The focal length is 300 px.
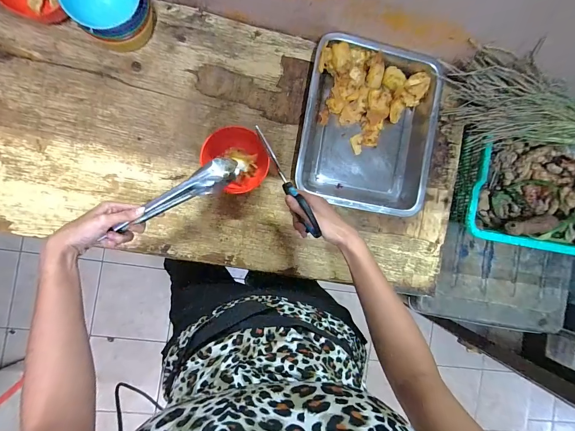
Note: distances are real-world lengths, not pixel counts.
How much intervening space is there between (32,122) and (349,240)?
550 mm

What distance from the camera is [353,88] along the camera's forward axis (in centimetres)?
54.3

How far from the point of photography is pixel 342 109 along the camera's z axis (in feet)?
1.809

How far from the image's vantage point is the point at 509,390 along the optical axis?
149.5 centimetres

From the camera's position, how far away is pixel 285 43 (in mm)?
555

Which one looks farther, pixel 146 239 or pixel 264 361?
pixel 146 239

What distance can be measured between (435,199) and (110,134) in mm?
621

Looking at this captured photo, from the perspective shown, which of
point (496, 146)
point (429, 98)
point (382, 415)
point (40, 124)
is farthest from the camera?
point (496, 146)

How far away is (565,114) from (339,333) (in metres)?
0.611

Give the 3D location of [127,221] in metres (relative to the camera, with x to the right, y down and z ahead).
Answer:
(-0.220, 0.008, 0.407)

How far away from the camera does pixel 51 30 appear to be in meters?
0.493

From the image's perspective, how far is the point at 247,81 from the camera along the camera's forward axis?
0.546 meters

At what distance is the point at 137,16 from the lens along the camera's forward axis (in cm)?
45.4

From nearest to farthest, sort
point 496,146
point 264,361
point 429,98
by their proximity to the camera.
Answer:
point 264,361, point 429,98, point 496,146

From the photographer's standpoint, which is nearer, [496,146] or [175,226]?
[175,226]

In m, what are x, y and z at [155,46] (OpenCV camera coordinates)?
(-0.235, -0.299, 0.525)

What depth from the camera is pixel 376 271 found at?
416mm

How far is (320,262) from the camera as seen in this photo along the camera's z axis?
566mm

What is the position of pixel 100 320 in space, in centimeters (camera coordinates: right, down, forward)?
(-72.0, 40.4, 113.8)

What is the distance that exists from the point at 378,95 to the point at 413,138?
0.383 feet

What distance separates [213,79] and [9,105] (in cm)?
33.4

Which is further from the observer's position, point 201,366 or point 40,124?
point 40,124

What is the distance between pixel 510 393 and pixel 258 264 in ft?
5.652
